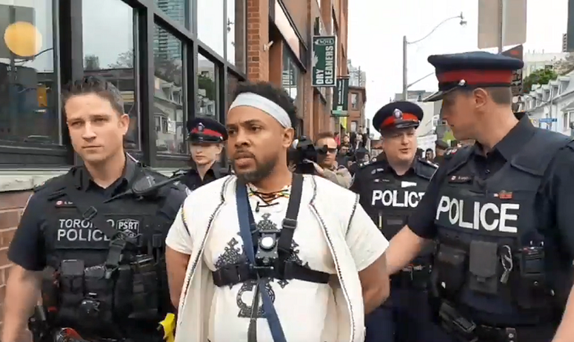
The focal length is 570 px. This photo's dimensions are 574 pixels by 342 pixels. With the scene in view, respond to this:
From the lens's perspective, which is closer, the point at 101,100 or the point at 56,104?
the point at 101,100

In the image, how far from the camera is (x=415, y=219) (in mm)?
3057

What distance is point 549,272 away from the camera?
241 cm

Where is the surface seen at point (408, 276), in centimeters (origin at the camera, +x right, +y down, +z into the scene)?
(94, 82, 438)

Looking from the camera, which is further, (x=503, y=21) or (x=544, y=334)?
(x=503, y=21)

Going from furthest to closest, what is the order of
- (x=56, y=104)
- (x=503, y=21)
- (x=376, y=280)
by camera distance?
1. (x=503, y=21)
2. (x=56, y=104)
3. (x=376, y=280)

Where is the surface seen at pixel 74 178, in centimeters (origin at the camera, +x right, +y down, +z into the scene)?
(-102, 4, 274)

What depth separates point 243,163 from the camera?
2242 mm

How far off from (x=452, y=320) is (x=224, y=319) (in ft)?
3.80

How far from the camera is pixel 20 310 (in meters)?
2.60

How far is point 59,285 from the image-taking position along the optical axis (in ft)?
8.40

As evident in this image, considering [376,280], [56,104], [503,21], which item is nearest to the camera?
[376,280]

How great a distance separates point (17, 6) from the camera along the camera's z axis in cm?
366

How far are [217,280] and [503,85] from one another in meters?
1.60

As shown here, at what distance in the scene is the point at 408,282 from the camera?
440 cm

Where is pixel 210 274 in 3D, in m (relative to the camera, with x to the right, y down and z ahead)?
(-0.30, 0.41, 2.25)

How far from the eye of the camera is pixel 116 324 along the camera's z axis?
2.55 meters

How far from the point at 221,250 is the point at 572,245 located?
55.6 inches

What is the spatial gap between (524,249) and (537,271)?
0.10 m

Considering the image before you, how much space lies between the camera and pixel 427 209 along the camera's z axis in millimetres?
2994

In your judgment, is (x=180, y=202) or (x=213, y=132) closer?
(x=180, y=202)

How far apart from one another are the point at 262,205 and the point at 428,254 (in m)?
1.58

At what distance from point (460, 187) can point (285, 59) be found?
40.9 feet
